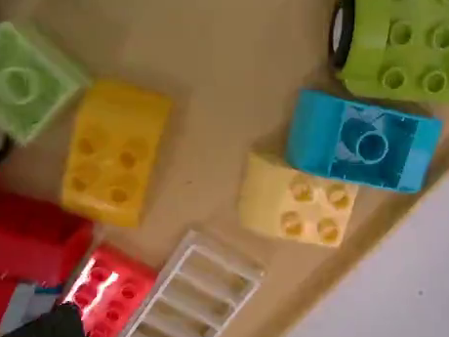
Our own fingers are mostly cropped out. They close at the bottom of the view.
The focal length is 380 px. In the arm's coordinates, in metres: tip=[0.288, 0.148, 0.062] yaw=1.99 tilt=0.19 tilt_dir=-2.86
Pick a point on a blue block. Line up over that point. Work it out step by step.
Blue block: at (362, 140)
Where the gripper would land: (265, 218)
Gap right in the image ≈ 0.039 m
Gap up in the image ≈ 0.034 m
Image right, in the arm's axes = (cos(yaw), sin(yaw)) = (cos(1.99), sin(1.99)) = (-0.407, 0.913)
Image up, in the arm's axes = (-sin(yaw), cos(yaw)) = (-0.913, -0.407)
Move = gap right · image right + gap up · image up = 0.039 · (-0.407, 0.913) + 0.034 · (-0.913, -0.407) = (-0.047, 0.022) m
New position = tip + move = (0.288, 0.148) + (-0.047, 0.022) = (0.241, 0.170) m
Distance to move = √((-0.047)² + 0.022²) = 0.052 m
Lined up before the move (within 0.02 m)? 0.052 ≥ 0.02, so no
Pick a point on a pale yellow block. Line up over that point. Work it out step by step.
Pale yellow block: at (302, 201)
Where the gripper would land: (265, 218)
Gap right in the image ≈ 0.015 m
Gap up in the image ≈ 0.009 m
Image right, in the arm's axes = (cos(yaw), sin(yaw)) = (cos(1.99), sin(1.99)) = (-0.407, 0.913)
Image up, in the arm's axes = (-sin(yaw), cos(yaw)) = (-0.913, -0.407)
Move = gap right · image right + gap up · image up = 0.015 · (-0.407, 0.913) + 0.009 · (-0.913, -0.407) = (-0.014, 0.010) m
New position = tip + move = (0.288, 0.148) + (-0.014, 0.010) = (0.274, 0.158) m
Distance to move = √((-0.014)² + 0.010²) = 0.017 m
Lined up before the move (within 0.02 m)? 0.017 < 0.02, so yes
